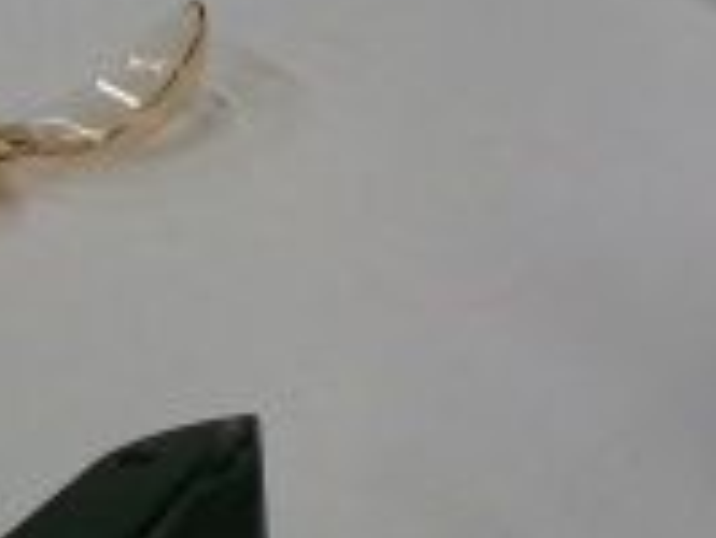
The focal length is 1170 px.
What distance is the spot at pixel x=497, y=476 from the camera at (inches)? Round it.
Along the camera's viewing axis, the spot at pixel x=497, y=476 is 6 in out.
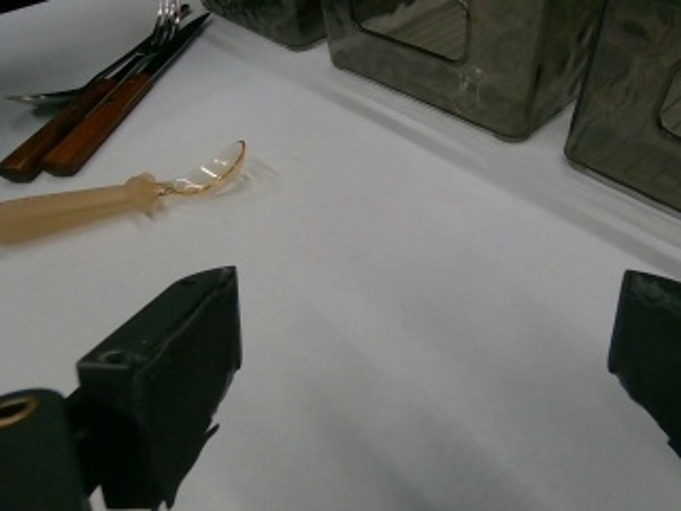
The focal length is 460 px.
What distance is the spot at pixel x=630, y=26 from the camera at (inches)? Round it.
Along the camera's viewing axis, the spot at pixel x=630, y=26 is 6 in out.
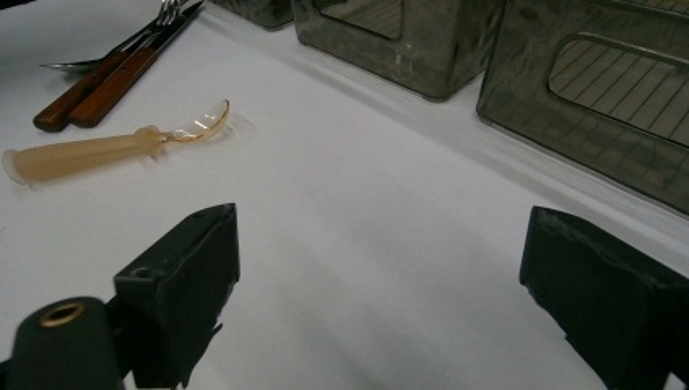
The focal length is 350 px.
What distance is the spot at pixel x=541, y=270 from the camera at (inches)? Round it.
Along the camera's viewing axis, the spot at pixel x=541, y=270 is 3 in out.
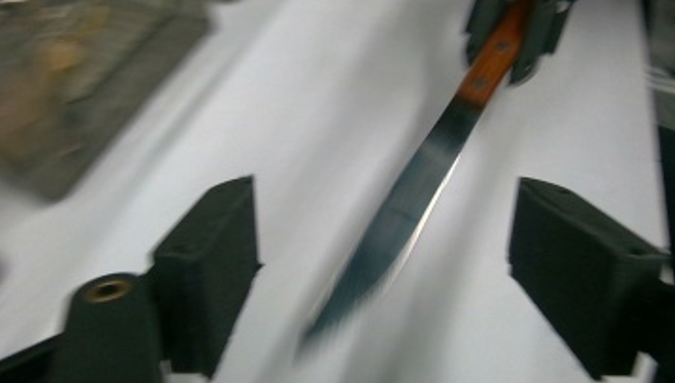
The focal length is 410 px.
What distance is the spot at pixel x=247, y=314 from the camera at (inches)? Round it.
Along the camera's viewing axis, the spot at pixel x=247, y=314 is 6 in out.
